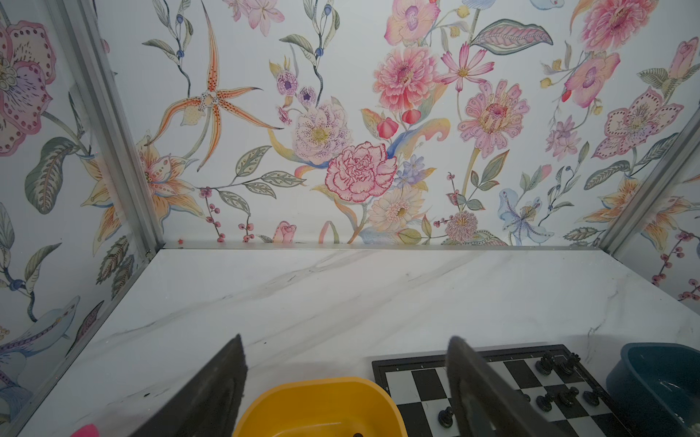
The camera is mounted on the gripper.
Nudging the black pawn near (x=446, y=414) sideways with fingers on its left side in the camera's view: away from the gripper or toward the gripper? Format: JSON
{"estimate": "away from the gripper"}
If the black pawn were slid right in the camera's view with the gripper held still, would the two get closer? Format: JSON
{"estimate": "no"}
